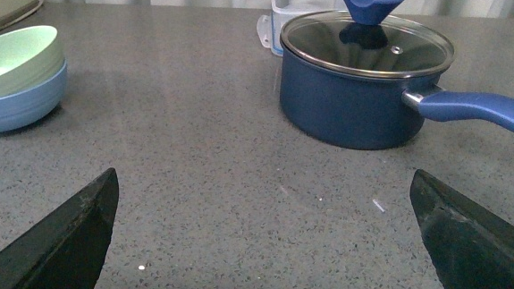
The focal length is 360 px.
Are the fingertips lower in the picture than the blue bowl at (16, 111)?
yes
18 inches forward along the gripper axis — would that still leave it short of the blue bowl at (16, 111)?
no
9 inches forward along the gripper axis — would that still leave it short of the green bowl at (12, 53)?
yes
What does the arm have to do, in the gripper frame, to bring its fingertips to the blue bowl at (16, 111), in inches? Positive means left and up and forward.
+8.6, -4.6, +8.6
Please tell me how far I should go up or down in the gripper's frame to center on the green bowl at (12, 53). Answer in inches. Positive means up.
-3.9
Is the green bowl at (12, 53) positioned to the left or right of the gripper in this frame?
left
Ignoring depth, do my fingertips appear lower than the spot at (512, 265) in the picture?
no
